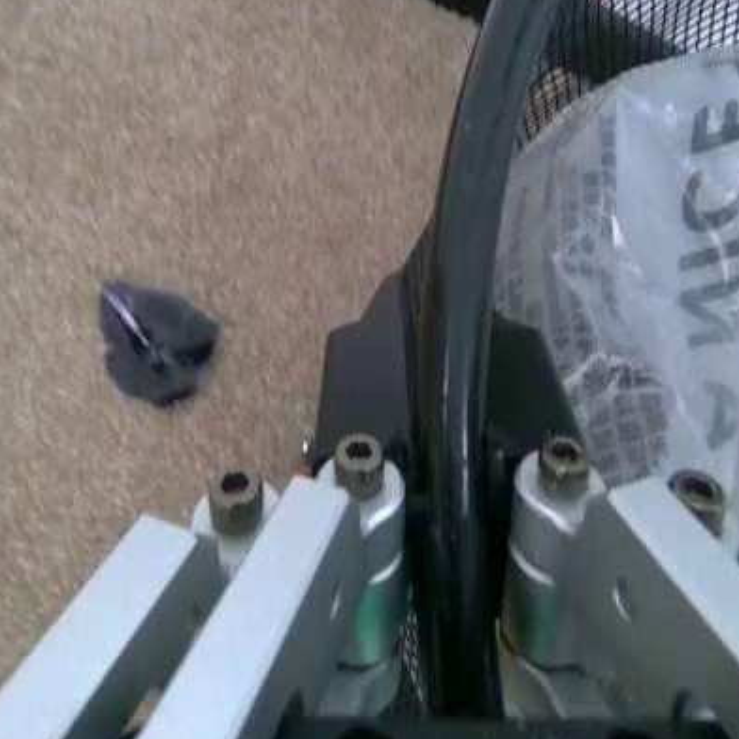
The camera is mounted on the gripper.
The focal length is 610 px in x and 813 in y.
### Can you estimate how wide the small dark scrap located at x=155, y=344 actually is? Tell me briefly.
0.057 metres wide.

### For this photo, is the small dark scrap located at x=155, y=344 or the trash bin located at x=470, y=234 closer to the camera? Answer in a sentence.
The trash bin is the nearer one.

